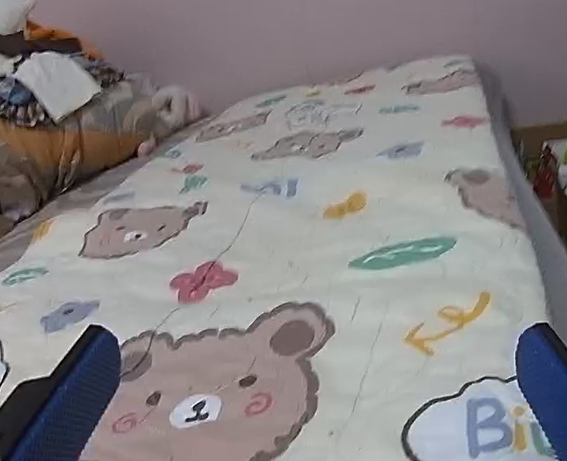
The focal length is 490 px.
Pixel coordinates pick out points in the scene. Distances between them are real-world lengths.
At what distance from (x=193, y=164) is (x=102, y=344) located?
41.43 inches

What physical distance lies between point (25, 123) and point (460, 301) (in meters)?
1.28

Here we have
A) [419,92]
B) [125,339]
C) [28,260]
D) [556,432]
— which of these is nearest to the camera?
[556,432]

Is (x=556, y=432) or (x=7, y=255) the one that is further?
(x=7, y=255)

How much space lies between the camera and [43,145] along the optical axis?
1.27 metres

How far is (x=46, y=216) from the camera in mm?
1208

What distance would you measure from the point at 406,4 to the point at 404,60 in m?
0.20

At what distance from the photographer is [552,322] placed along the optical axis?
13.81 inches

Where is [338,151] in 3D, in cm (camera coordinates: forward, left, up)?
(88.5, -10.0, 14.3)

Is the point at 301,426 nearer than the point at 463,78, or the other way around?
the point at 301,426

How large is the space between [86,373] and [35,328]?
53.0 cm

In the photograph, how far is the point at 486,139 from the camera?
2.465 feet

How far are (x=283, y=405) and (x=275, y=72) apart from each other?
157.2 cm

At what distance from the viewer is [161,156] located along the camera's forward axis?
4.283 feet

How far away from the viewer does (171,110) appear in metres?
1.73

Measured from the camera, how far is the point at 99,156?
141.7 cm

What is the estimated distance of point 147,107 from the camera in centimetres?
154.9

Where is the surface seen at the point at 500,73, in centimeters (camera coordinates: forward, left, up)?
(151.4, -74.6, 53.4)

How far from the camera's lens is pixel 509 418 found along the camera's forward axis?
0.26 metres

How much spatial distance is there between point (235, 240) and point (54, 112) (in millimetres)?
934

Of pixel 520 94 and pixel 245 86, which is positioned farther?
pixel 245 86

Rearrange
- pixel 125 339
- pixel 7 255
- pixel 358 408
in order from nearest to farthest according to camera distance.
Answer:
1. pixel 358 408
2. pixel 125 339
3. pixel 7 255

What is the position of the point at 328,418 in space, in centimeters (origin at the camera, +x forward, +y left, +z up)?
(31.2, -2.8, -12.6)
